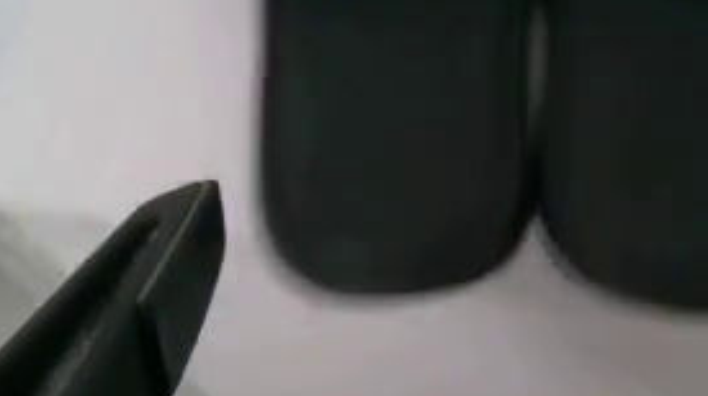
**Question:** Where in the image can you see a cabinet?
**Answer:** no cabinet in this image

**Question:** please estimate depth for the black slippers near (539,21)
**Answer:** 8.9 inches

